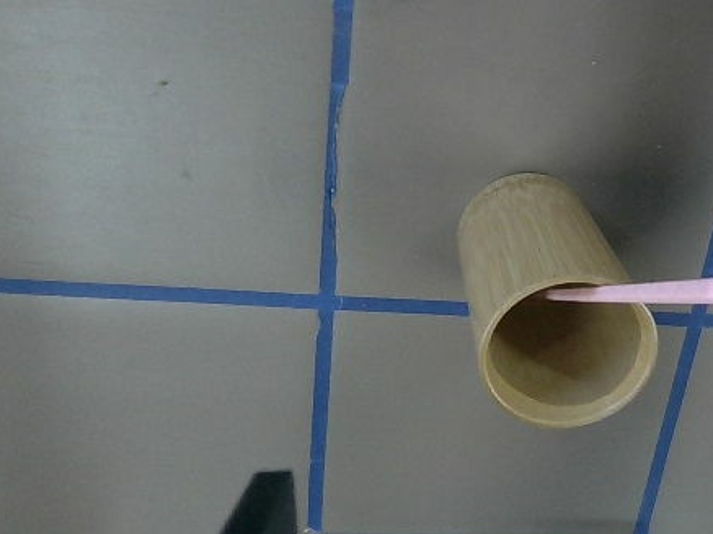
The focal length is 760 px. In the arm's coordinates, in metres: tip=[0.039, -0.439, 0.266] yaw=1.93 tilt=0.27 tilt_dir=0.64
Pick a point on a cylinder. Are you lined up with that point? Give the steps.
Cylinder: pixel (562, 363)
Spot straight below the gripper: (447, 133)
Offset right in the picture: about 0.049 m
Offset up in the picture: about -0.099 m
Picture right, in the arm's axes = (cos(yaw), sin(yaw)) = (cos(1.93), sin(1.93)) = (-0.352, 0.936)
Picture up, in the arm's axes = (-sin(yaw), cos(yaw)) = (-0.936, -0.352)
Move = offset right * picture right + offset up * picture up = 0.049 * (-0.352, 0.936) + (-0.099) * (-0.936, -0.352) = (0.075, 0.081) m
Target = tip + move = (0.039, -0.439) + (0.075, 0.081) = (0.114, -0.358) m
Distance to move = sqrt(0.075^2 + 0.081^2) = 0.110 m
Lined up (within 0.02 m)? 0.110 >= 0.02, so no
